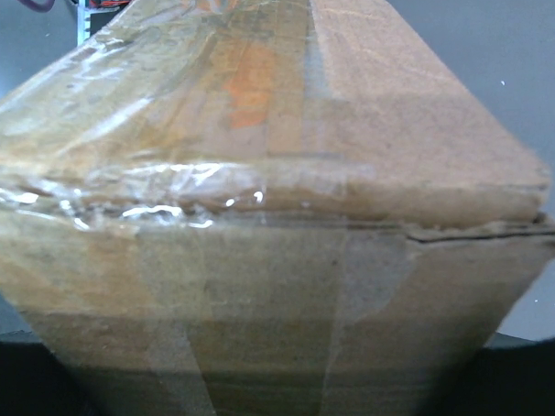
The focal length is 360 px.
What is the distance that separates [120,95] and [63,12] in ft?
1.353

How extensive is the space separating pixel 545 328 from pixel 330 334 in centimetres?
36.0

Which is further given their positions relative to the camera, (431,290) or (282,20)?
(282,20)

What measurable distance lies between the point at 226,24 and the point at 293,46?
0.021 m

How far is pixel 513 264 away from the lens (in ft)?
0.177

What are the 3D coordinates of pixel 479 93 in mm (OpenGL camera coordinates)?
(190, 108, -338)

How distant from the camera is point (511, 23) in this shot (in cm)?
34.0

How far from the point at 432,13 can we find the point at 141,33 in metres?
0.351

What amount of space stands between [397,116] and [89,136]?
5.0 cm

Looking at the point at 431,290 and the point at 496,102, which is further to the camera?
the point at 496,102

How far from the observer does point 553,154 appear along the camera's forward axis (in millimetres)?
330

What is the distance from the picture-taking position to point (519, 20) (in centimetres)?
34.0

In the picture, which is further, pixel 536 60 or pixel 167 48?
pixel 536 60

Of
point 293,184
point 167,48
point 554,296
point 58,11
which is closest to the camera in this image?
point 293,184

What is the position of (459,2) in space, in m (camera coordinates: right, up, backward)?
(0.175, 0.198, -0.345)

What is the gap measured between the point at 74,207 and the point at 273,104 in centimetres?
3.4

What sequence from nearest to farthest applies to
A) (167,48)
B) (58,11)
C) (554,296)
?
(167,48), (554,296), (58,11)

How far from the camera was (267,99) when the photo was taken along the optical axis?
0.061m

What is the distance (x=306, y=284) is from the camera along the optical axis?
0.054m

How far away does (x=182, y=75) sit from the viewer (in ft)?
0.220

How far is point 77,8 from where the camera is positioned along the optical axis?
0.370m

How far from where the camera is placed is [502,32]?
1.115ft

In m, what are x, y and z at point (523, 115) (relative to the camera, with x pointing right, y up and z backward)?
(0.229, 0.086, -0.334)
